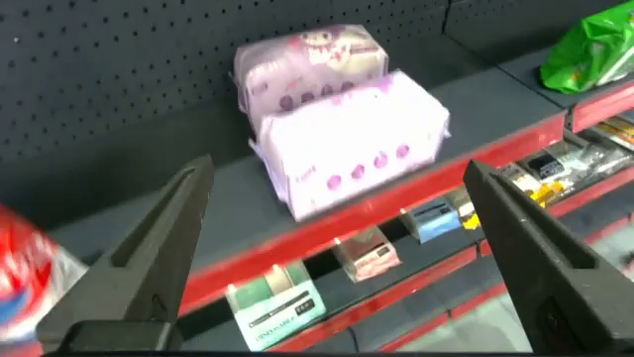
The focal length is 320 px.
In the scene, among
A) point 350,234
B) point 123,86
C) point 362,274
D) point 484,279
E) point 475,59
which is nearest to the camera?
point 350,234

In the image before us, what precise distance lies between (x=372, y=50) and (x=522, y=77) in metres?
0.28

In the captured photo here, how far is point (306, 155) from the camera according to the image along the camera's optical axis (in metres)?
0.33

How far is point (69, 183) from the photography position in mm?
452

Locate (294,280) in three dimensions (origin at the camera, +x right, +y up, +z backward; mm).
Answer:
(-46, -199, -679)

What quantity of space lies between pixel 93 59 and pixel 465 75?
1.852 feet

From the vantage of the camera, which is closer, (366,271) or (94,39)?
(94,39)

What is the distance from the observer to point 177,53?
0.48 metres

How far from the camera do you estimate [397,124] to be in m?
0.35

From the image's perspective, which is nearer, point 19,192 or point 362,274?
point 19,192

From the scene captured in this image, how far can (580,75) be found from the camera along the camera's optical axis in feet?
1.59

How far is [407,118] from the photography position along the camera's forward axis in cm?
34.7

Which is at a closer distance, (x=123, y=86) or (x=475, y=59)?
(x=123, y=86)

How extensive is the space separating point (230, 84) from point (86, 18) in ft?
0.66

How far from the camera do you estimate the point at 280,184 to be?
13.73 inches

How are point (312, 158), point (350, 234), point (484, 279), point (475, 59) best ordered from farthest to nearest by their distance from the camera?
point (484, 279), point (475, 59), point (350, 234), point (312, 158)

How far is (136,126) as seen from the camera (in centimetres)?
51.4

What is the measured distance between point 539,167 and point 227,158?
786mm

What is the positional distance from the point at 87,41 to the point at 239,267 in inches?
14.29

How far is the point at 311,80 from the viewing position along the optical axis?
444mm

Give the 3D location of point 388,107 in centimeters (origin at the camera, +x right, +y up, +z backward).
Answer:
(7.6, 8.2, -34.7)

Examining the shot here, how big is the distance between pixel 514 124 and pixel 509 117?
0.02m

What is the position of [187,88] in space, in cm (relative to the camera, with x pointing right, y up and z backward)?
(-20.7, 15.3, -51.9)
